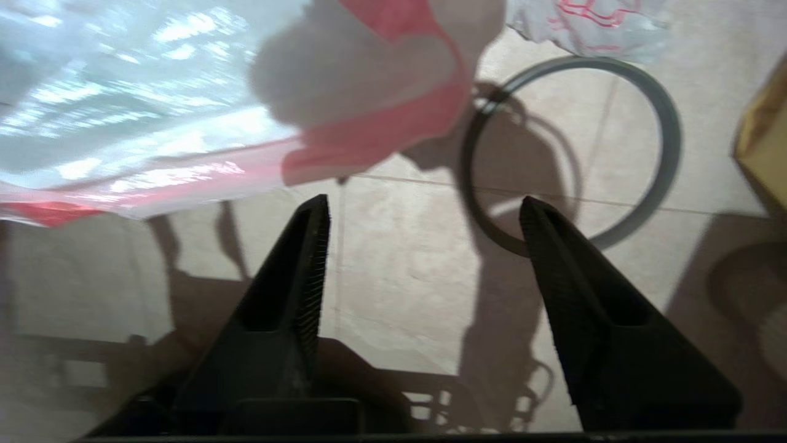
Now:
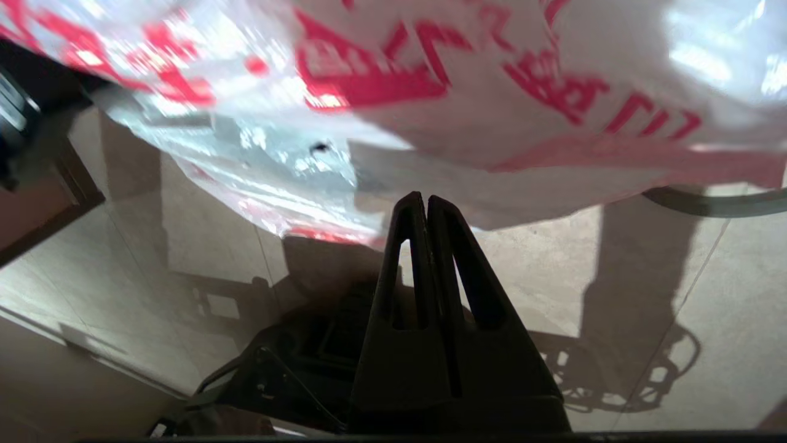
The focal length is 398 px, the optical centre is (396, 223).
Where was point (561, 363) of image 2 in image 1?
[444, 402]
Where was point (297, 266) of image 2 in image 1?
[184, 320]
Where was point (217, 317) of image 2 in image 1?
[76, 388]
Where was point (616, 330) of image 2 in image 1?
[487, 365]
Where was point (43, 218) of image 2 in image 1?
out of view
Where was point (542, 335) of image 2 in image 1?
[426, 375]
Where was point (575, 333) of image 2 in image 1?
[454, 371]
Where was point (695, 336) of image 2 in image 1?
[547, 365]
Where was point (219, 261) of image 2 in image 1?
[88, 318]
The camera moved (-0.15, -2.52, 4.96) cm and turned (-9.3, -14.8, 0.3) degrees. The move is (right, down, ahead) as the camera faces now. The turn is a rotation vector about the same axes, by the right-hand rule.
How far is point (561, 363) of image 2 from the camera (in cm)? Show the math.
In image 1: (444, 402)
Lens distortion: small
Corrected for the turn = (444, 402) rotated by (9.3, 14.8, -0.3) degrees = (549, 337)
Disparity in y = 337 − 363 = -26 px
Pixels from centre = 337 − 223 = 114 px
Depth = (focal length × move down − pixels from centre × move ahead) / disparity = (398 × (-2.52) − 114 × 4.96) / (-26) = (-1002.96 − 565.44) / (-26) = -1568.4 / (-26) = 60.3 cm
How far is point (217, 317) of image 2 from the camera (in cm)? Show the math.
In image 1: (76, 388)
Lens distortion: small
Corrected for the turn = (76, 388) rotated by (9.3, 14.8, -0.3) degrees = (229, 300)
Disparity in y = 300 − 317 = -17 px
Pixels from centre = 300 − 223 = 77 px
Depth = (focal length × move down − pixels from centre × move ahead) / disparity = (398 × (-2.52) − 77 × 4.96) / (-17) = (-1002.96 − 381.92) / (-17) = -1384.88 / (-17) = 81.5 cm
